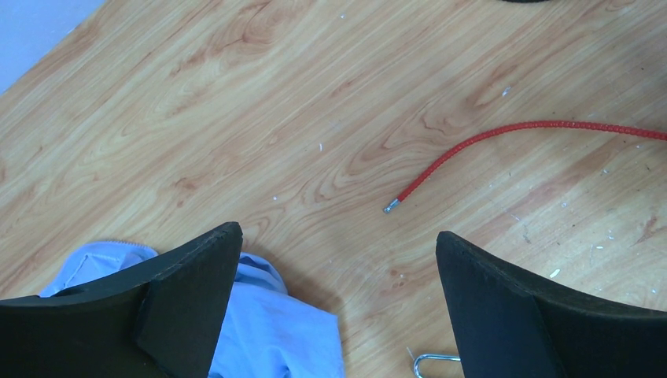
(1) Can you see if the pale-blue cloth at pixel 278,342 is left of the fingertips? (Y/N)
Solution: Y
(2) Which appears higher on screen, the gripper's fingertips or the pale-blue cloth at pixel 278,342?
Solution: the gripper's fingertips
